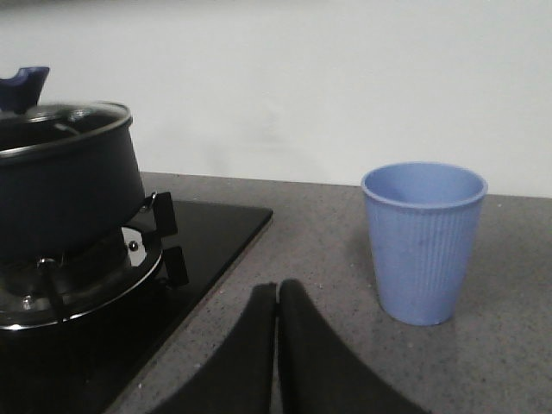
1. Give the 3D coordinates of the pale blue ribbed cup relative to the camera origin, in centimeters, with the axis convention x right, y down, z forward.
(8.2, 3.1, 27.6)
